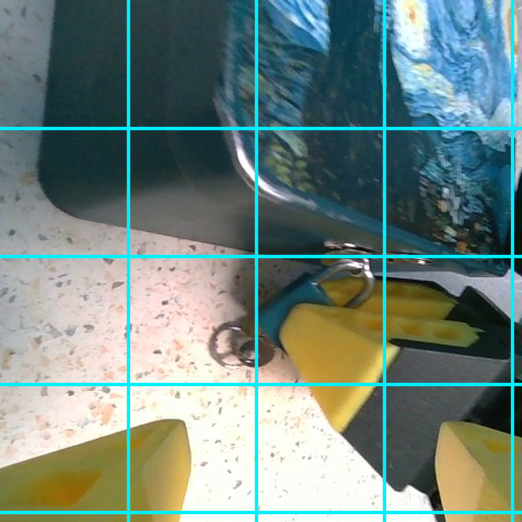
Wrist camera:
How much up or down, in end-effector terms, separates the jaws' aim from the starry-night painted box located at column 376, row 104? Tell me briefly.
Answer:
6 centimetres up relative to the gripper axis.
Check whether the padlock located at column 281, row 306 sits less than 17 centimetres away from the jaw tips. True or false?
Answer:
true
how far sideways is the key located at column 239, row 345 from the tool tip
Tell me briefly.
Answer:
Roughly 3 centimetres to the left.
